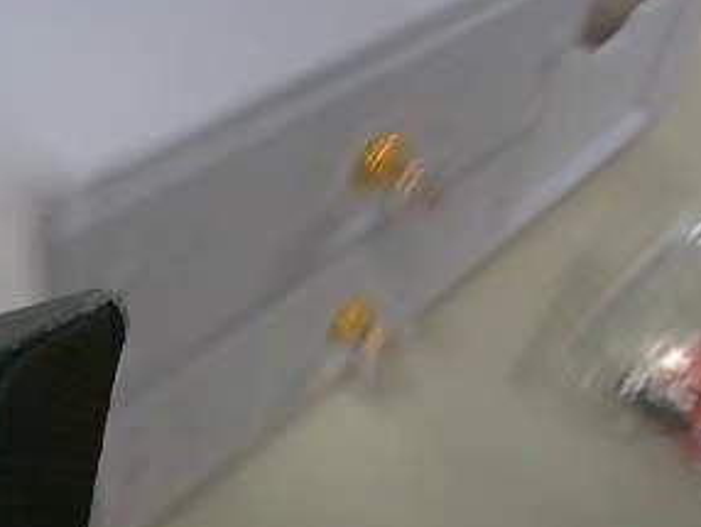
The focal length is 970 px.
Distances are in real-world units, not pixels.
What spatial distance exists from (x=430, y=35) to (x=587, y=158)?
0.518ft

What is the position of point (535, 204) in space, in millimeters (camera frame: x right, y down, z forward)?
(63, -20, 327)

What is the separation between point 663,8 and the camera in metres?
0.343

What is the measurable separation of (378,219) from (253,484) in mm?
83

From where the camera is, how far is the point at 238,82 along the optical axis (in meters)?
0.184

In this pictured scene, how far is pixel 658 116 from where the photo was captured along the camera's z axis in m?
0.380

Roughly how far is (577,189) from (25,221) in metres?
0.261

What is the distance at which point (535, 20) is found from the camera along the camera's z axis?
0.236 meters

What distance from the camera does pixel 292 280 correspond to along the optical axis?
0.214 metres

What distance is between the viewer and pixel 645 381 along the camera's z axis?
306 millimetres

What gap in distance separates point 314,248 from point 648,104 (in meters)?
0.211

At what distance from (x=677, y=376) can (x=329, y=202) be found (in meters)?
0.159

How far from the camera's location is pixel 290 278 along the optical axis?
8.34 inches

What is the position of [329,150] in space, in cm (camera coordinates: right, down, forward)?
(-0.4, -2.3, 19.4)

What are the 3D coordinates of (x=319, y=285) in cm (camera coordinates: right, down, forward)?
(-0.7, 0.5, 22.5)

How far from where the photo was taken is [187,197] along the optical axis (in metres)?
0.167

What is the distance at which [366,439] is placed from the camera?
0.276 meters
